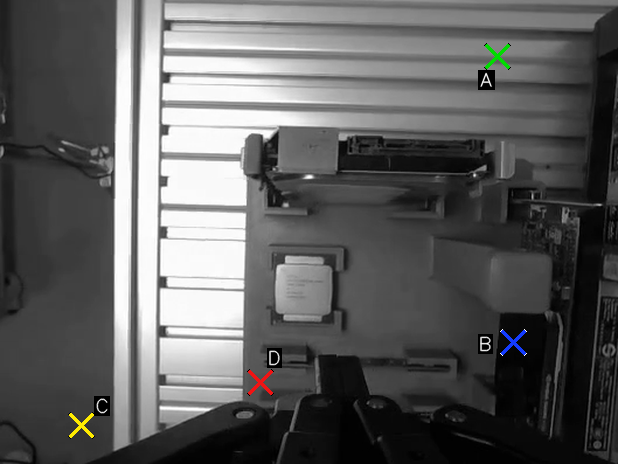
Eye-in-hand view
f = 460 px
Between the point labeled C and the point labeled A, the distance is 51.5 inches.
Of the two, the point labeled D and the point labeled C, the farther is the point labeled C.
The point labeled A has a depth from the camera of 14.0 inches.
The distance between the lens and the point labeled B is 12.4 inches.
